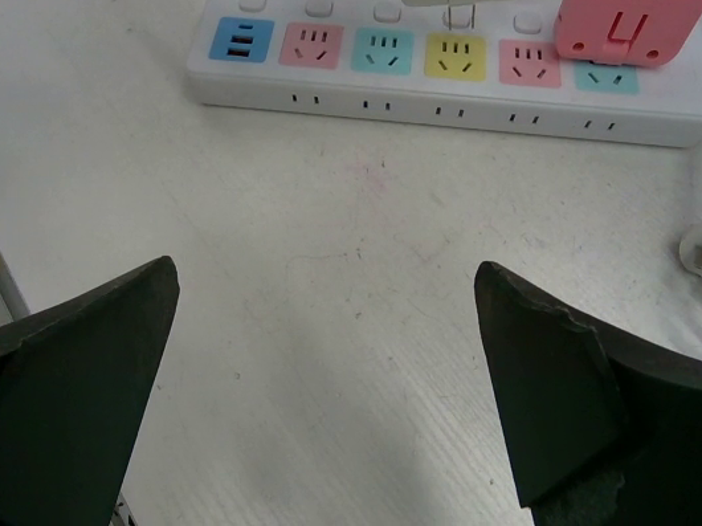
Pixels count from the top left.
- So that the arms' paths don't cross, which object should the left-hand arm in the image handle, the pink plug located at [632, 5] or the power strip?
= the power strip
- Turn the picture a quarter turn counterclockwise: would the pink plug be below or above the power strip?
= above
